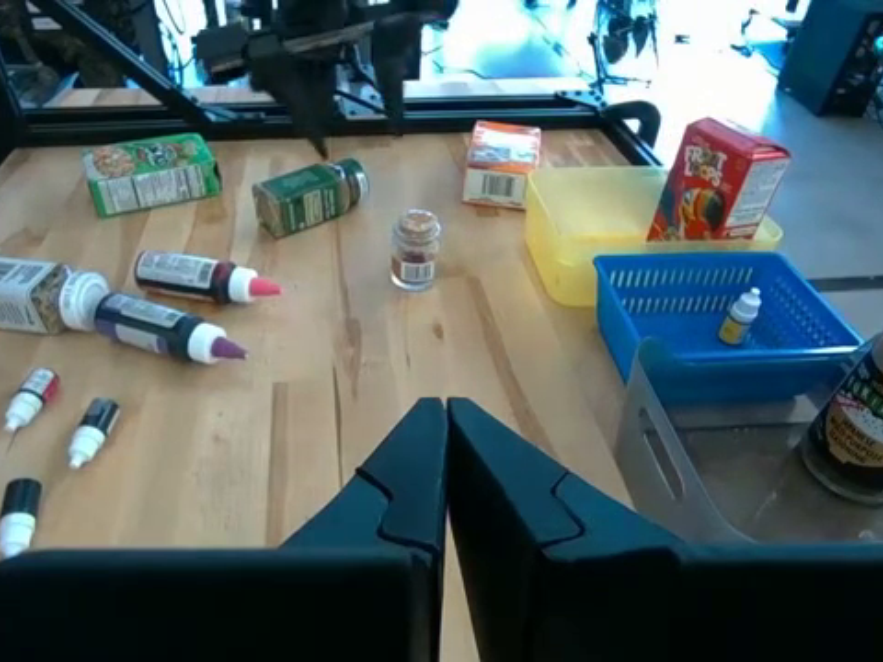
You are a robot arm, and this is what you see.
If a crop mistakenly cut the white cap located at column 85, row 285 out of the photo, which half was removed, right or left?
Left.
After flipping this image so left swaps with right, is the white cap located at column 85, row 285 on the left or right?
Right.
